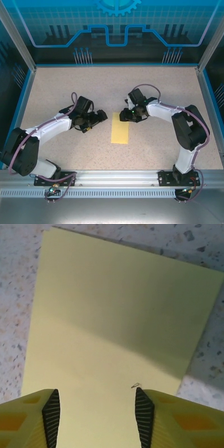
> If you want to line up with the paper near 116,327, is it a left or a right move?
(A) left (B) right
(B)
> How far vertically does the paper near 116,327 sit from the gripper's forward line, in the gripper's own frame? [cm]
up 1.6cm
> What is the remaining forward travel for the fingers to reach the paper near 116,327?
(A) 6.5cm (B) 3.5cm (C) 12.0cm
(B)
